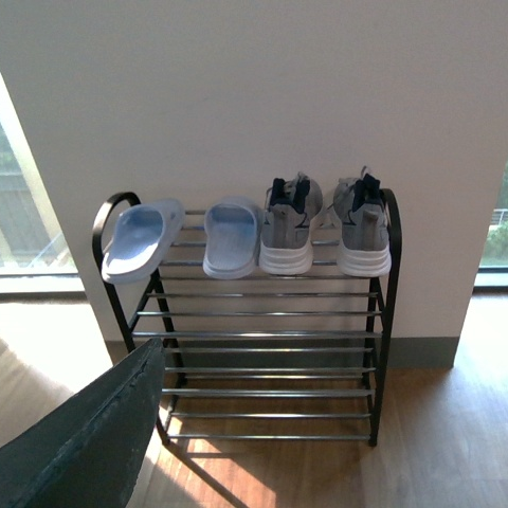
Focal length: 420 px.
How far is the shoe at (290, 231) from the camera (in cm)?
64.2
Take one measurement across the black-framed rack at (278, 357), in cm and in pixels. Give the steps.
Physical size ≈ 46.3 cm
Edges: (117, 320), (393, 317)
Size in the image = √((393 − 117)² + (320 − 317)²) = 276 px
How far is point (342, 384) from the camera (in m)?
1.033
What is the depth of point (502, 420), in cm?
96.7
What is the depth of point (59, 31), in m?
0.597
